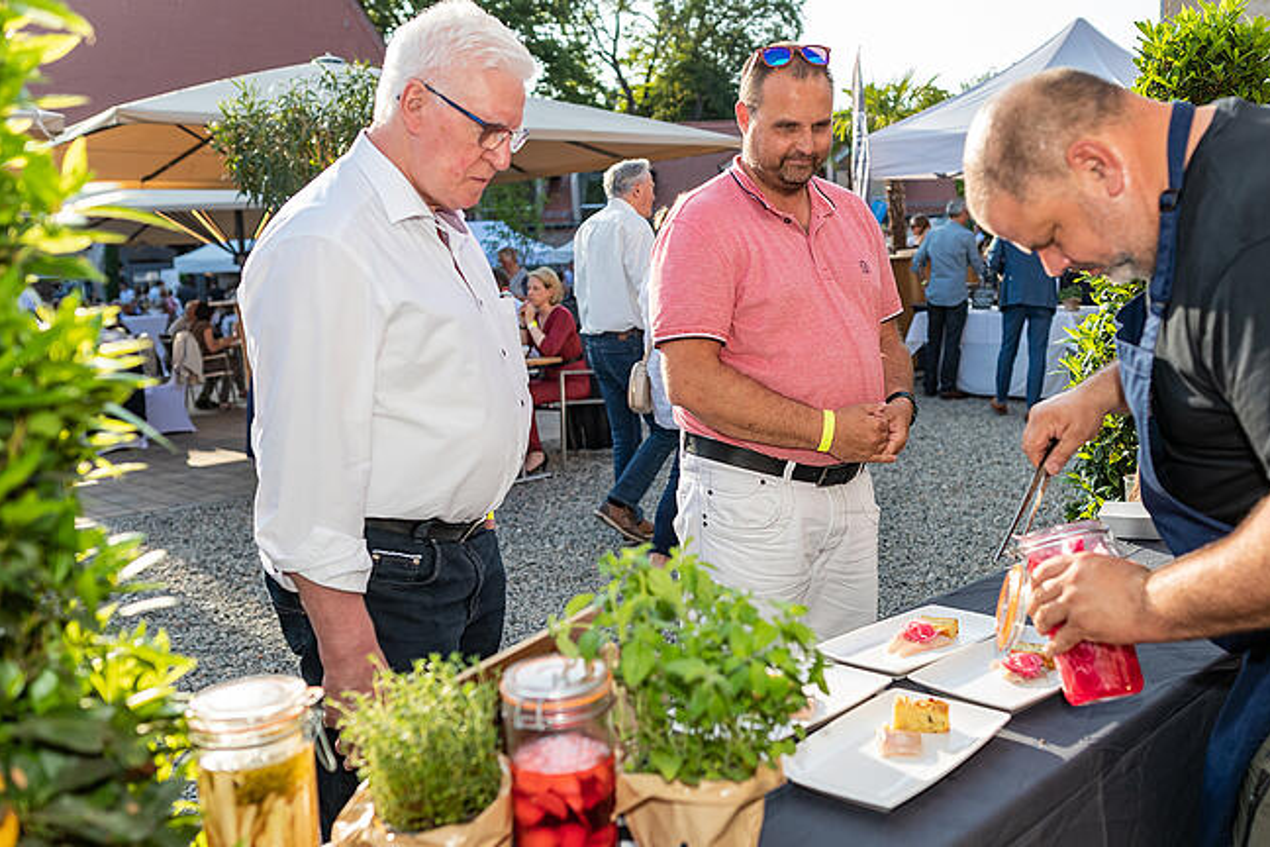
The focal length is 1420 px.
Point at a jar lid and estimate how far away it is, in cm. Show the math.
Pixel: (249, 706)
Endpoints: (189, 720), (322, 693)
Apparent span = sqrt((322 - 189)^2 + (720 - 693)^2) = 136 px
Physical span ≈ 12.9 cm
Distance = focal length * physical span / apparent span = 1420 * 12.9 / 136 = 134.7 cm
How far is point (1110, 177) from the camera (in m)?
1.58
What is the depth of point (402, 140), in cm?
202.2
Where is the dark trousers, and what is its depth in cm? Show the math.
Pixel: (406, 620)
Endpoints: (316, 785), (488, 530)
Apparent span = sqrt((488 - 316)^2 + (785 - 530)^2) = 308 px
Physical span ≈ 44.3 cm
Distance = focal length * physical span / apparent span = 1420 * 44.3 / 308 = 204.2 cm
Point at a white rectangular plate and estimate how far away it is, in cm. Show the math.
Pixel: (877, 773)
Endpoints: (786, 775), (1008, 718)
Apparent span = sqrt((1008 - 786)^2 + (775 - 718)^2) = 229 px
Physical span ≈ 27.4 cm
Distance = focal length * physical span / apparent span = 1420 * 27.4 / 229 = 169.9 cm
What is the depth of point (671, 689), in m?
1.35
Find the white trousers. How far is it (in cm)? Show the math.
Pixel: (786, 540)
Endpoints: (677, 489), (879, 585)
Apparent span = sqrt((879 - 677)^2 + (585 - 489)^2) = 224 px
Physical span ≈ 40.1 cm
Distance = focal length * physical span / apparent span = 1420 * 40.1 / 224 = 254.2 cm
